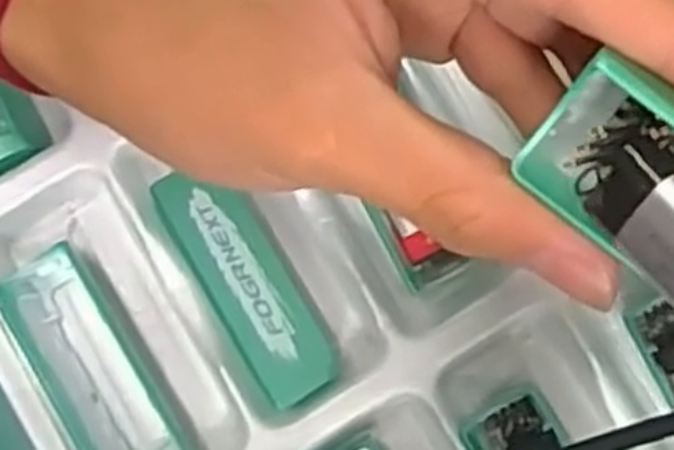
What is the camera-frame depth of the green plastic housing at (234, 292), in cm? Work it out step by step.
Opposite edges: (171, 173), (305, 405)
Physical span across the line of sight ≈ 8.5 cm
Apparent span = √((305 - 171)² + (405 - 173)²) = 268 px
Focal length ≈ 1020 px
Depth = focal length · physical span / apparent span = 1020 · 8.5 / 268 = 32.4 cm
